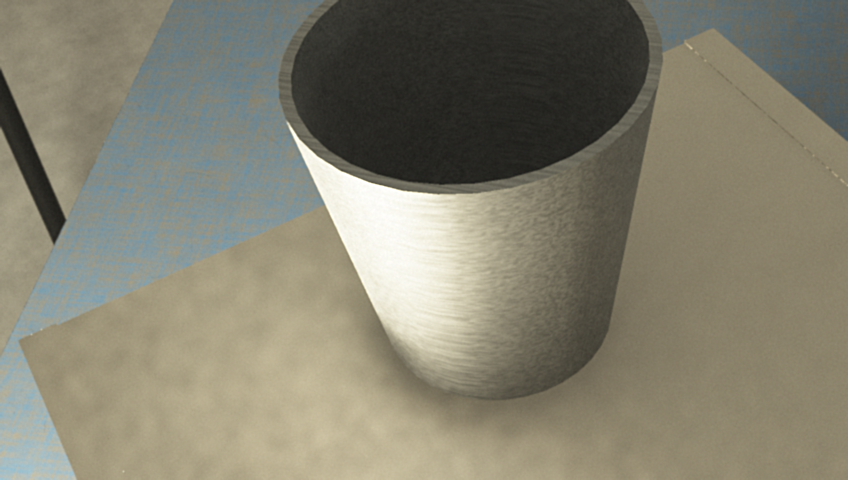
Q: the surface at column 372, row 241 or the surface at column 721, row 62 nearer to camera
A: the surface at column 372, row 241
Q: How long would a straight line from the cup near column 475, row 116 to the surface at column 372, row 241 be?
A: Around 7 centimeters.
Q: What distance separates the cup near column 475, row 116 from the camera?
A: 39 centimeters, roughly.
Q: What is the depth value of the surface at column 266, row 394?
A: Around 38 centimeters.
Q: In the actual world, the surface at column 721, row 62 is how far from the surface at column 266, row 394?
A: The distance is about 19 centimeters.
